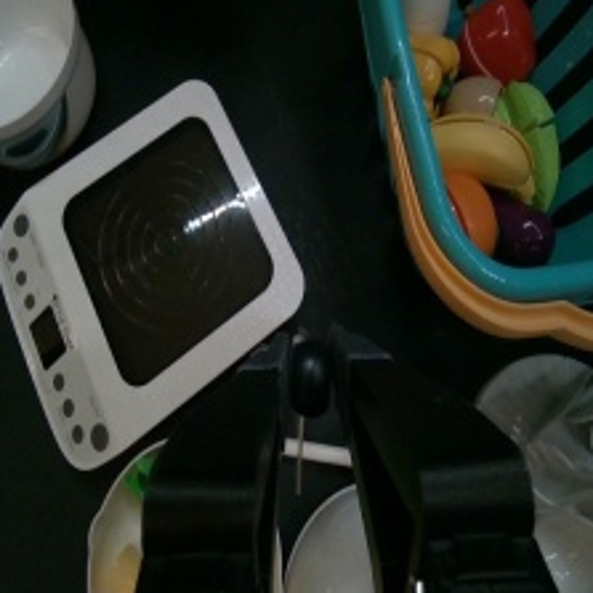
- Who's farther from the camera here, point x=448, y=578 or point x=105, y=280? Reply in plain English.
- Ranking point x=448, y=578 and point x=105, y=280 by depth, the farther comes out as point x=105, y=280.
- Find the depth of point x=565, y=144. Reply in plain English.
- The camera is separated from point x=565, y=144 by 309 mm.
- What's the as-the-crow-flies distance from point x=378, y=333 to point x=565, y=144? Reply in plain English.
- The real-world distance between point x=378, y=333 and point x=565, y=144 is approximately 175 mm.
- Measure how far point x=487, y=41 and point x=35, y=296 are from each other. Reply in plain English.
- Straight-line distance, point x=487, y=41 to point x=35, y=296: 355 mm.
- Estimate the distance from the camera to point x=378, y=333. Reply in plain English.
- From the look of it, point x=378, y=333 is 291 mm from the camera.
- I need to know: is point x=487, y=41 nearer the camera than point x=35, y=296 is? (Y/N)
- N
